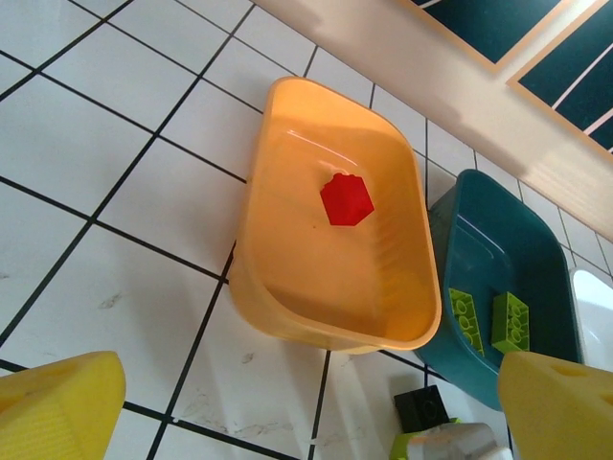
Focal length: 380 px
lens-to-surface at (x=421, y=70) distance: 543 mm.
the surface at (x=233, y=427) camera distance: 239 mm.
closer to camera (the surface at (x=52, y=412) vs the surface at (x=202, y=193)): The surface at (x=52, y=412).
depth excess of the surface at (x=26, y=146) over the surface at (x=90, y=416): 183 mm.
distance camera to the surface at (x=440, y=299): 291 mm.
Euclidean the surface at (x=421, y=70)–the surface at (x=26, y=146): 491 mm.
